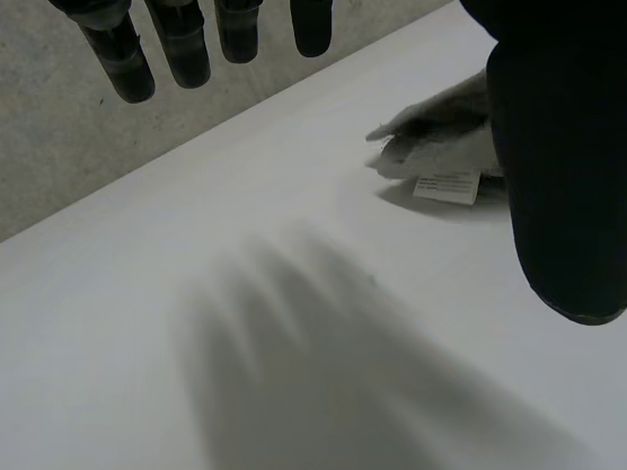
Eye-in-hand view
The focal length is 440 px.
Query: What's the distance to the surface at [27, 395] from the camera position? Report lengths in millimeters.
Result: Close to 262 millimeters.
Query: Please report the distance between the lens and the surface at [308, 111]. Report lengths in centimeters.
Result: It's 53.8 centimeters away.
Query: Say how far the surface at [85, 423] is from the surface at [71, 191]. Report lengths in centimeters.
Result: It comes to 47.7 centimeters.
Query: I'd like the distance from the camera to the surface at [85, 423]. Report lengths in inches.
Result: About 8.7 inches from the camera.
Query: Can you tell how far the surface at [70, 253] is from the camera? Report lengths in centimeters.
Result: The surface at [70, 253] sits about 44.7 centimeters away.
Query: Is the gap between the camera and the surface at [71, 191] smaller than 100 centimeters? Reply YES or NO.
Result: YES.
